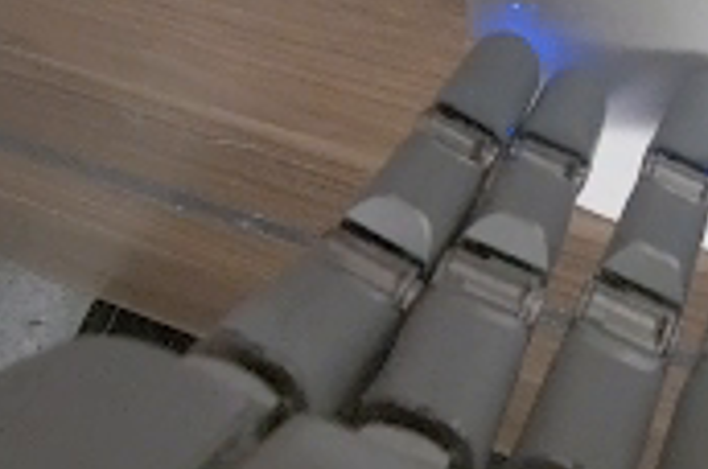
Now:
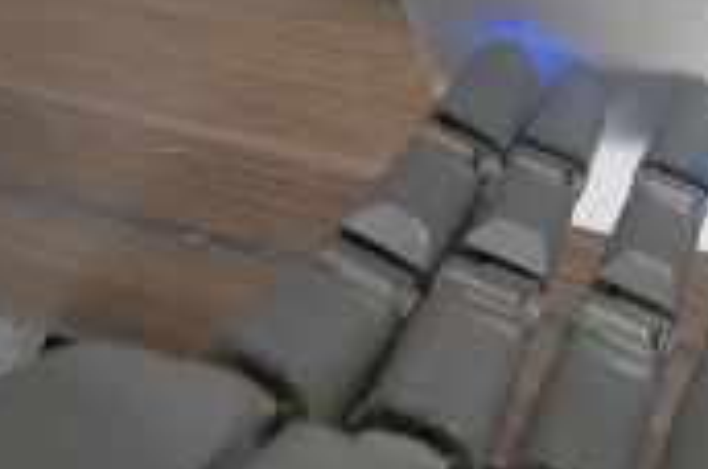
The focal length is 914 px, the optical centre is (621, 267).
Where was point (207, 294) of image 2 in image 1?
[253, 276]
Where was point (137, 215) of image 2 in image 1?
[193, 199]
